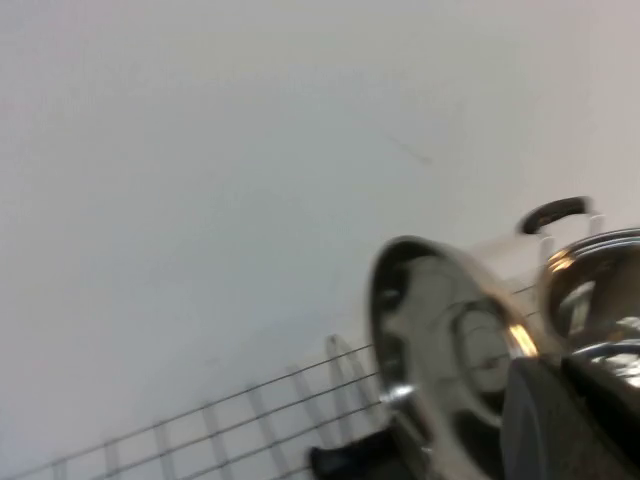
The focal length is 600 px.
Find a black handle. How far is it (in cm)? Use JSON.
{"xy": [547, 214], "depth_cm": 63.1}
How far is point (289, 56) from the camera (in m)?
0.47
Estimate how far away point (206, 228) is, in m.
0.52
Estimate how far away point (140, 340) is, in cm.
55.6
